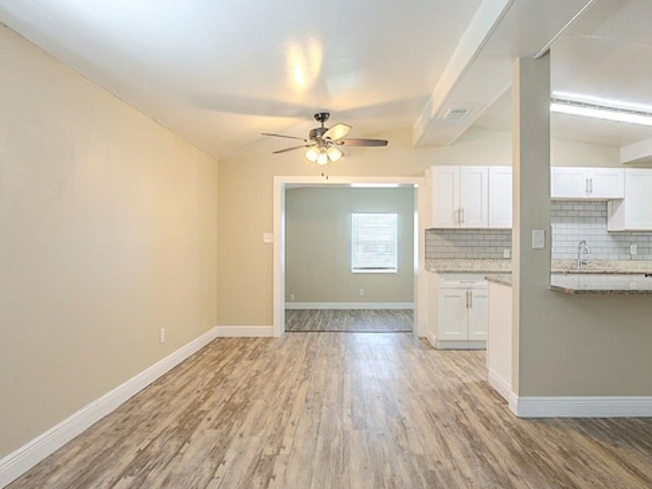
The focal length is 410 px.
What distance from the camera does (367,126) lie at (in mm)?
5154

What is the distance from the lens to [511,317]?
3032mm

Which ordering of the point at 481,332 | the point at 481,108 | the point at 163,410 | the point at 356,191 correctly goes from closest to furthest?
1. the point at 163,410
2. the point at 481,108
3. the point at 481,332
4. the point at 356,191

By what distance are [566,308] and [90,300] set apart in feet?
10.9

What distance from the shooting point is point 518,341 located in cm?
287

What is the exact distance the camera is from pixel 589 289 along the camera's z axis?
2.59 meters

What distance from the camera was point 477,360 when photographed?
4.35 m

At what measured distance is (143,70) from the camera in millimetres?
2888

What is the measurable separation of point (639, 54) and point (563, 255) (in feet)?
9.49

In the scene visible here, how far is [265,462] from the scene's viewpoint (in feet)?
7.63

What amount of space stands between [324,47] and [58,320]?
2.47m

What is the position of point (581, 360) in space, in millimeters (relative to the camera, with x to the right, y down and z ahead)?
(1837, 835, 2851)

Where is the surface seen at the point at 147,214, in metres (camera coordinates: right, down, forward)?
(-1.57, -0.27, 3.74)

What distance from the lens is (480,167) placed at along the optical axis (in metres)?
5.07

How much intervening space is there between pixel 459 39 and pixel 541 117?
2.72 ft

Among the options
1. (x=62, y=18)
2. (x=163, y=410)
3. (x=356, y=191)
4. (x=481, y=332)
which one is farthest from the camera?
(x=356, y=191)

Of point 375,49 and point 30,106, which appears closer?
point 30,106

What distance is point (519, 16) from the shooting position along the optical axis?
2.30 m

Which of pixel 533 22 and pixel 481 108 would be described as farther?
pixel 481 108

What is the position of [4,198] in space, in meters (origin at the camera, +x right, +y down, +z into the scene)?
(-1.64, -0.24, 2.21)

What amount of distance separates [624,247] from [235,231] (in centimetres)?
515

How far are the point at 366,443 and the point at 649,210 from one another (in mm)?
4768
